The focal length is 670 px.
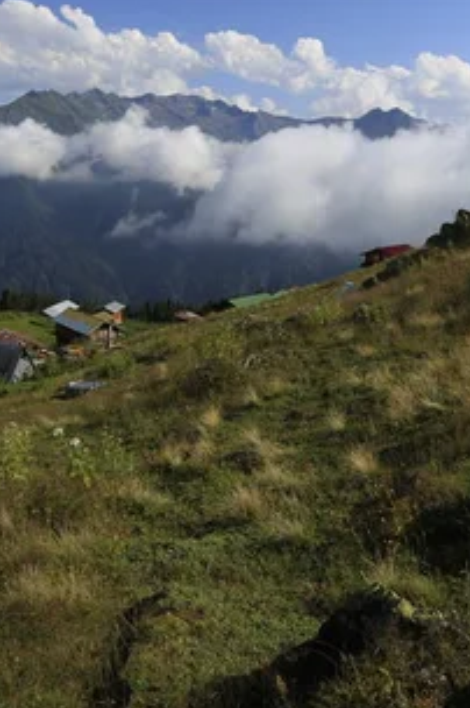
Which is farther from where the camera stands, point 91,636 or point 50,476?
point 50,476

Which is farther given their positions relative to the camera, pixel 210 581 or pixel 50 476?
pixel 50 476

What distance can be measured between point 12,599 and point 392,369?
931 cm

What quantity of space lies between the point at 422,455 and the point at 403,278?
1659 cm

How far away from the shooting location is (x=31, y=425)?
60.4 feet

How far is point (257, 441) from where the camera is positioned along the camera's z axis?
12.5m

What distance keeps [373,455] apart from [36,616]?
5496mm

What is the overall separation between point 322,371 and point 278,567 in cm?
819

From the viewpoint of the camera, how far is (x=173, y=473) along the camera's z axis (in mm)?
12114

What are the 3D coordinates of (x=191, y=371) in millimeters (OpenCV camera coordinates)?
(-1204, 387, 18584)

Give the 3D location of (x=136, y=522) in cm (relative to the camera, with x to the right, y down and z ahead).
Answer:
(-146, 234, 1025)

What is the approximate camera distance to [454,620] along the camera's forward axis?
21.6ft

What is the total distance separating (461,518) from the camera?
8.42m

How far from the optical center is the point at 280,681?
5.90 m

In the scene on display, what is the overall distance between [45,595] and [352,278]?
39.3 metres

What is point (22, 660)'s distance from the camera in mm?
6906

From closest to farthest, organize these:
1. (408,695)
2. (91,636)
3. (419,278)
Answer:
(408,695)
(91,636)
(419,278)

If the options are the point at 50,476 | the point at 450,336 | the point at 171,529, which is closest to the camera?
the point at 171,529

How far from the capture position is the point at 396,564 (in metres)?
7.95

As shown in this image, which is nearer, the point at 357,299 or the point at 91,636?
the point at 91,636

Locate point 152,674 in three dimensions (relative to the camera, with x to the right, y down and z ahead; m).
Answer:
(-0.75, 2.66, 6.38)

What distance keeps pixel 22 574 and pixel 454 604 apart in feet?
15.9

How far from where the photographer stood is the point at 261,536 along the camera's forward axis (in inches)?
361
